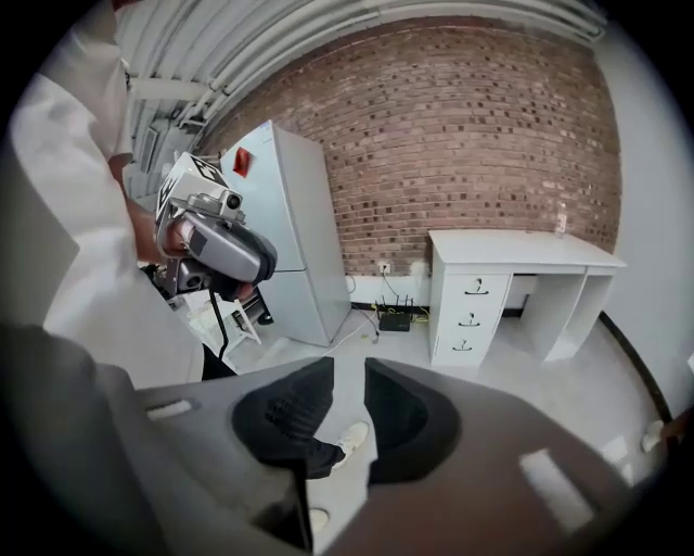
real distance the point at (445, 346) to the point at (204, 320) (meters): 1.78
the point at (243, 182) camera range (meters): 0.85
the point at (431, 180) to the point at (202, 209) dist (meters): 1.32
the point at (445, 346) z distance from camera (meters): 0.88
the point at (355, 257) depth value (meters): 1.53
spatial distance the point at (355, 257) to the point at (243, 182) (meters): 1.08
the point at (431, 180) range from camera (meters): 1.01
